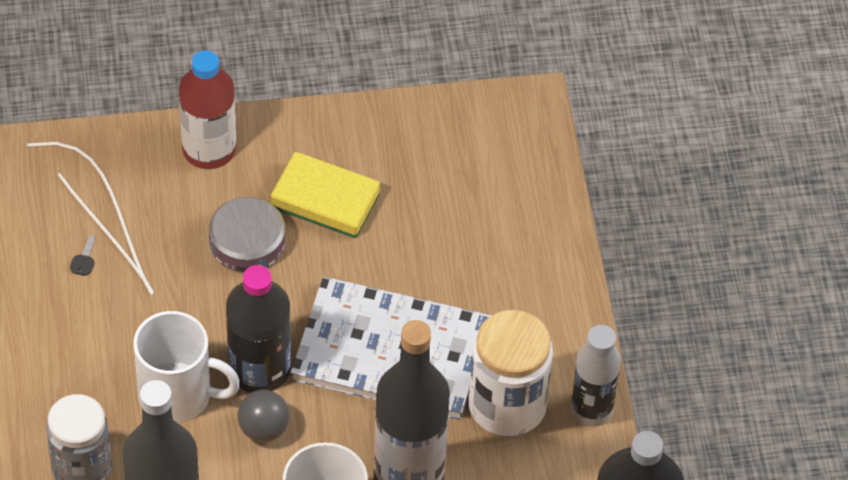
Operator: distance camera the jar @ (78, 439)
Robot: I'd say 341 centimetres.
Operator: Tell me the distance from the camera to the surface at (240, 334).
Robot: 348 centimetres.
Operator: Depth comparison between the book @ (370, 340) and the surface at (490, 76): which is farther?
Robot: The surface at (490, 76) is deeper.
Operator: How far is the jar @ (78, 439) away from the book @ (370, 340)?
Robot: Roughly 37 centimetres in a straight line.
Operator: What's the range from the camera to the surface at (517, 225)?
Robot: About 371 centimetres.
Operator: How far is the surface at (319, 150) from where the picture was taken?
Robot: Close to 376 centimetres.
